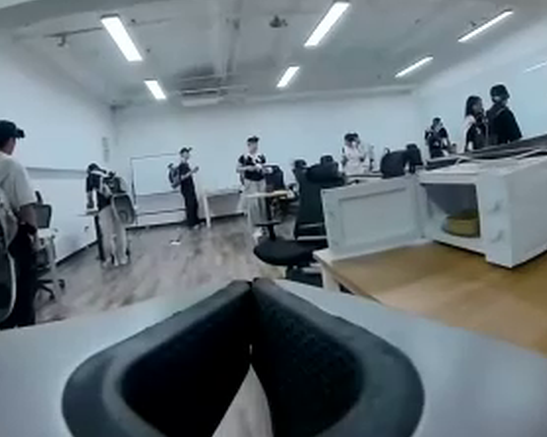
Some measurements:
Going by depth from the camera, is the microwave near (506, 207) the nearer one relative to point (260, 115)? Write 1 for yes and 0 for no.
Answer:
1
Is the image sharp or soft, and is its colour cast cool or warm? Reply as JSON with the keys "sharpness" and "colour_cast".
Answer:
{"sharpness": "soft", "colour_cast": "cool"}
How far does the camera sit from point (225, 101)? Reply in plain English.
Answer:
From where the picture was taken, point (225, 101) is about 5.35 m away.
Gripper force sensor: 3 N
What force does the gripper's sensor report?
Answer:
3 N
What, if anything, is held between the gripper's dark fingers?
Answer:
Nothing
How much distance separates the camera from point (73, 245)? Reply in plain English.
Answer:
By my estimate, point (73, 245) is 4.51 m from the camera.
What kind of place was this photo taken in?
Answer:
It was taken in a large indoor room with a wood-look floor, desks and office chairs, like an office or classroom.
